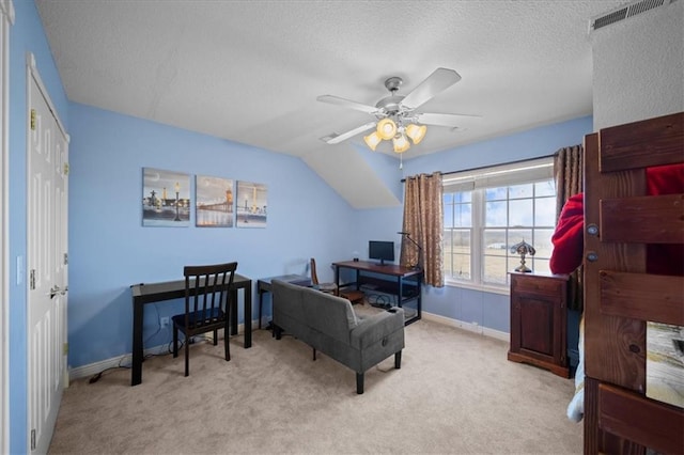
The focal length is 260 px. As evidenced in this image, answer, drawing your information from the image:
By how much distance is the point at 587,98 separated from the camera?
2301 millimetres

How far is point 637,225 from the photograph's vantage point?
74cm

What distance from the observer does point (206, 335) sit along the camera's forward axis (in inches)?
123

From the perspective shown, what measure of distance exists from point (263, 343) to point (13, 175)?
8.59 ft

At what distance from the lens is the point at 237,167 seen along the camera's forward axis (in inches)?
137

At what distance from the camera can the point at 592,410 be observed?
844mm

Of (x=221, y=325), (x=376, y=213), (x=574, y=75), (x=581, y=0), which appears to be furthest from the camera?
(x=376, y=213)

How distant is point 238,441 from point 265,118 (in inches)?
109

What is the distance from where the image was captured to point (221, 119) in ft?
9.04

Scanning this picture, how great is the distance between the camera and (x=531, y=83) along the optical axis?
207cm

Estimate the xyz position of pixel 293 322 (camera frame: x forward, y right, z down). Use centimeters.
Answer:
(282, -53, 103)

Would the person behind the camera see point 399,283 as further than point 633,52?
Yes

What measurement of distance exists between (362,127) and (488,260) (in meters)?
2.56

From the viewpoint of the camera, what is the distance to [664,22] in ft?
4.17

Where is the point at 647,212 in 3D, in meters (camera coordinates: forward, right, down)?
(0.72, 0.85, -0.04)

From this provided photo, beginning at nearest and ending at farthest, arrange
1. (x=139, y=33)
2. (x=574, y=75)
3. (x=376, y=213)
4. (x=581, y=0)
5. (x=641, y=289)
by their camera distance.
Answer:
1. (x=641, y=289)
2. (x=581, y=0)
3. (x=139, y=33)
4. (x=574, y=75)
5. (x=376, y=213)

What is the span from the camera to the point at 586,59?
175 centimetres

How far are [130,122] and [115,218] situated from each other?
3.31 ft

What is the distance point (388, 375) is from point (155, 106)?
338 centimetres

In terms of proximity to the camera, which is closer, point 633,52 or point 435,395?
point 633,52

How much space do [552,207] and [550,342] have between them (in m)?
1.48

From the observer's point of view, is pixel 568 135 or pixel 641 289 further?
pixel 568 135

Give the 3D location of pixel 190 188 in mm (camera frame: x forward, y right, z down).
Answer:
(3080, -1797, -463)
